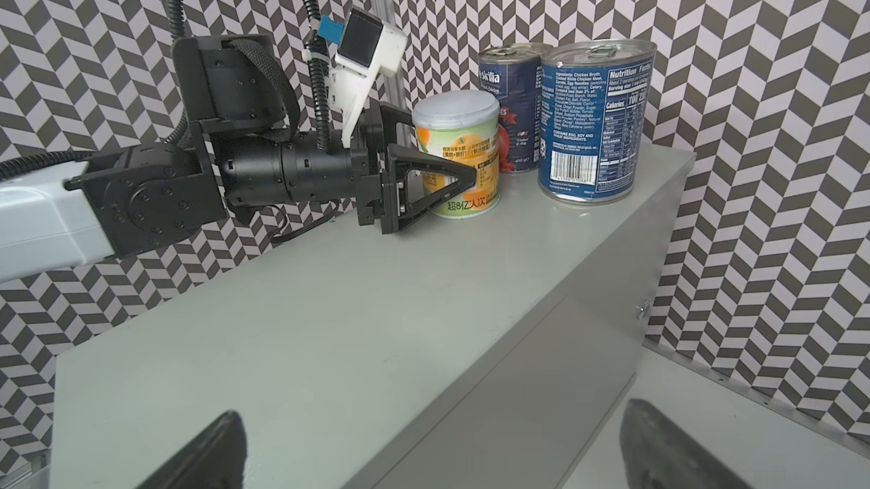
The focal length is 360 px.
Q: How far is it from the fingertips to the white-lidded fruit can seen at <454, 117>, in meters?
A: about 0.243 m
